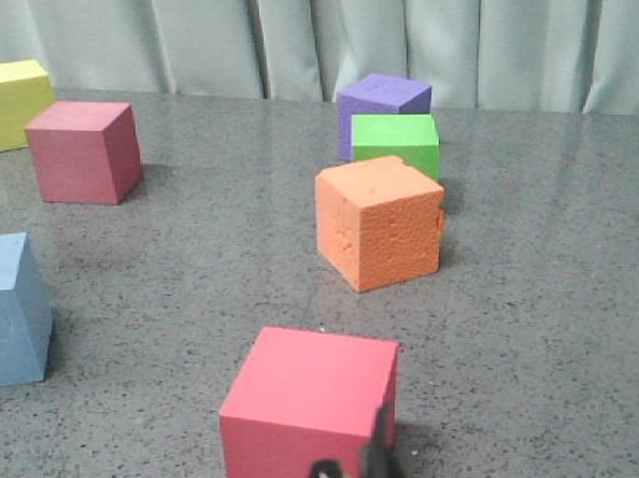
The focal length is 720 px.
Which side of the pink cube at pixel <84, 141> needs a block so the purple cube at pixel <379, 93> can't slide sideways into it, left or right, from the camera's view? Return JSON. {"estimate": "right"}
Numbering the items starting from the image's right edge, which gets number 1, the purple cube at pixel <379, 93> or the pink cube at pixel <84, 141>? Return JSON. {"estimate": "the purple cube"}
